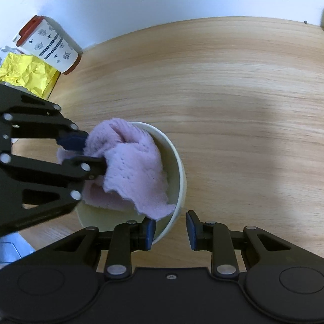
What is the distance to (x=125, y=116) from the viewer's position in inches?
10.46

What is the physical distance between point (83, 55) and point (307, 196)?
20.56 inches

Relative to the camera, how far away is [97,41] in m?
0.360

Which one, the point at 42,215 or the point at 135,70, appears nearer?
the point at 42,215

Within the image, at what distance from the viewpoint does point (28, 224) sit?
0.086 meters

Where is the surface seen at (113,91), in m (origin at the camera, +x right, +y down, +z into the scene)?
(-0.083, -0.120, 0.294)

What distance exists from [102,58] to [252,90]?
31.0 cm

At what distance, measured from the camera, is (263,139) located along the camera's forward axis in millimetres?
179

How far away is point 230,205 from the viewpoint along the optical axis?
0.178 metres

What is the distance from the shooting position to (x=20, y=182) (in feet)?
0.306

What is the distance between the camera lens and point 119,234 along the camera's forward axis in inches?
3.41

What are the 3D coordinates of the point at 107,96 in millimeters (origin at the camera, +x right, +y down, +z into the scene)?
(-94, -113, 296)

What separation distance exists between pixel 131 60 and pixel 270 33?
242mm

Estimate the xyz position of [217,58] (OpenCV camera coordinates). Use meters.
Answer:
(0.076, -0.150, 0.228)

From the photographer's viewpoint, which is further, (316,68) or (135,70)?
(135,70)

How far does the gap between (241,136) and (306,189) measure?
0.093 metres

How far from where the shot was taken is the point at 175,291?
45mm

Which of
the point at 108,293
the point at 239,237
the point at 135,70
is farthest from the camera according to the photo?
the point at 135,70

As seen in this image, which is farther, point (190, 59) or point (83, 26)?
point (83, 26)

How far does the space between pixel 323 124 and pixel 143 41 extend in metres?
0.330

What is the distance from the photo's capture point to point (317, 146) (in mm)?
150

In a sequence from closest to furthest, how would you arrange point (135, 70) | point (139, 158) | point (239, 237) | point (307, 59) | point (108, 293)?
1. point (108, 293)
2. point (239, 237)
3. point (139, 158)
4. point (307, 59)
5. point (135, 70)

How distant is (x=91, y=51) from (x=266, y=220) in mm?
484
